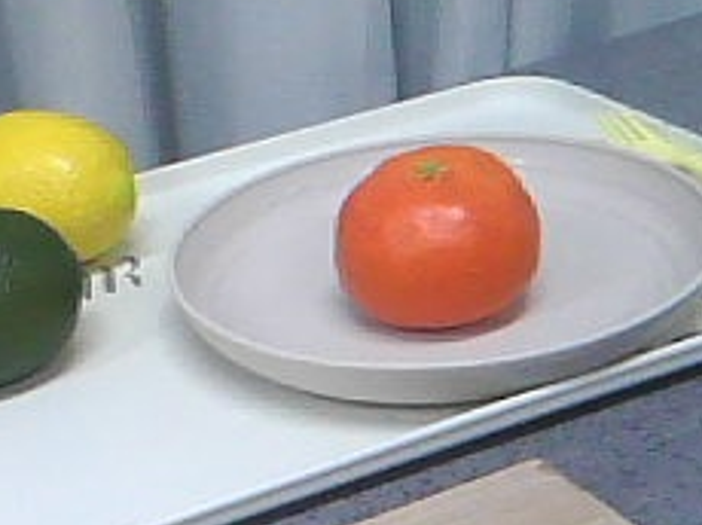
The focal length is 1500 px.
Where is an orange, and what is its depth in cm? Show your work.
Pixel: (444, 221)
Endpoints: (337, 236), (538, 236)
Size in pixels = 538 - 337 = 201 px
Real size ≈ 6.7 cm
Depth = focal length * real size / size in pixels = 1500 * 6.7 / 201 = 50.0 cm
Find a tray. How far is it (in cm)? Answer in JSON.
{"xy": [151, 444], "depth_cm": 49.6}
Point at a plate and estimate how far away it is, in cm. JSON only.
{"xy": [633, 236], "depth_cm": 57.5}
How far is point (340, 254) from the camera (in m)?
0.53
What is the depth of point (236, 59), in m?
0.70
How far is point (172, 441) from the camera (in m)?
0.50
